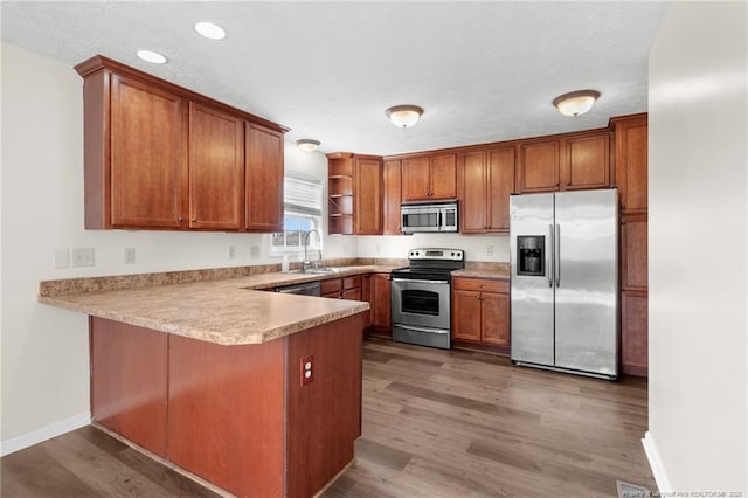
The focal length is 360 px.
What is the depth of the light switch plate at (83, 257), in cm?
248.9
